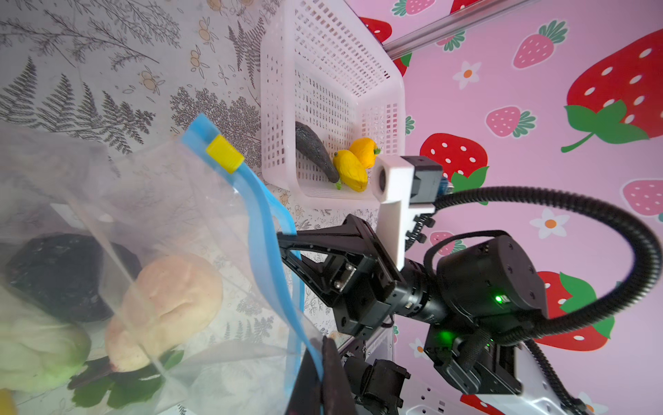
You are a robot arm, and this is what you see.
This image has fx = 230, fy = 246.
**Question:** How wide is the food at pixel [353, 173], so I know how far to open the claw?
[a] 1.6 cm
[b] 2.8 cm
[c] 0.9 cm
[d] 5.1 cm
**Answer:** [d]

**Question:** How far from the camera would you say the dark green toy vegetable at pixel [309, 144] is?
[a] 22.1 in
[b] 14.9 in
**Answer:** [b]

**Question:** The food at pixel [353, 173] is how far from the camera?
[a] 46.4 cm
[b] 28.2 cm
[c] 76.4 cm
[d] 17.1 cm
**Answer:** [a]

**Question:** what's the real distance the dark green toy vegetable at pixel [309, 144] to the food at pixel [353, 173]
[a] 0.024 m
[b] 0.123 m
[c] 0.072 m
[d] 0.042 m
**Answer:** [b]

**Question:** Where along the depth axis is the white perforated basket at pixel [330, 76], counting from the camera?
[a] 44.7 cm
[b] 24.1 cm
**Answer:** [a]

